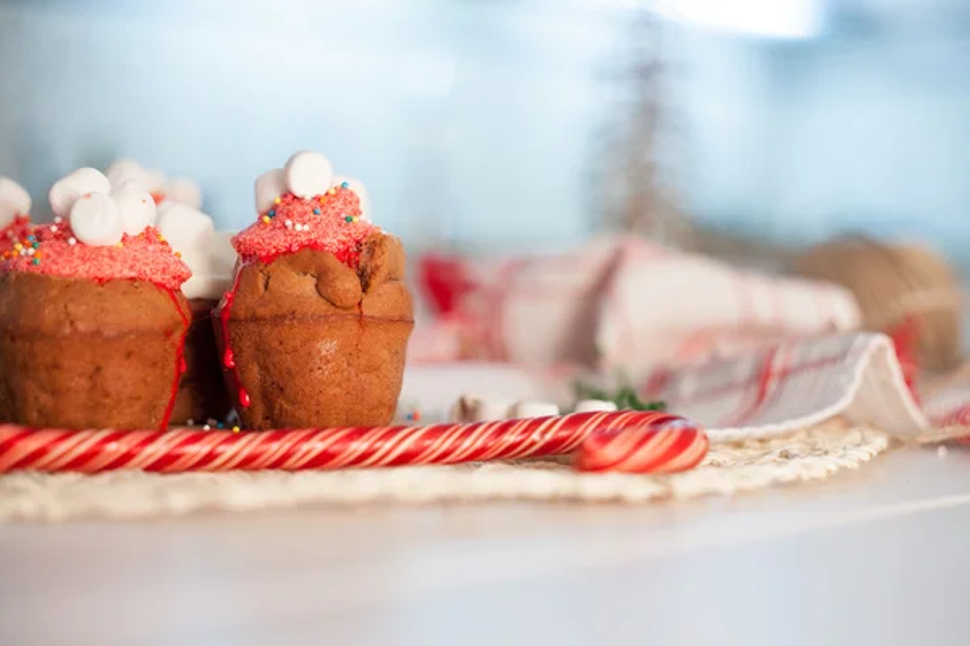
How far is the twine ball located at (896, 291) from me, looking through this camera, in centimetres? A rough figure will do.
87 centimetres.
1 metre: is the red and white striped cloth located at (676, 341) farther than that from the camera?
No.
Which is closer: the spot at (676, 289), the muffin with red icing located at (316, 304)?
The muffin with red icing located at (316, 304).
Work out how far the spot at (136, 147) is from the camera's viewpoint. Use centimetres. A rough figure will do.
123 centimetres.
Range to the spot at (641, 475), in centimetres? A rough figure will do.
41 centimetres.
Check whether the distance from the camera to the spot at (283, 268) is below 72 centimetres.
Yes.
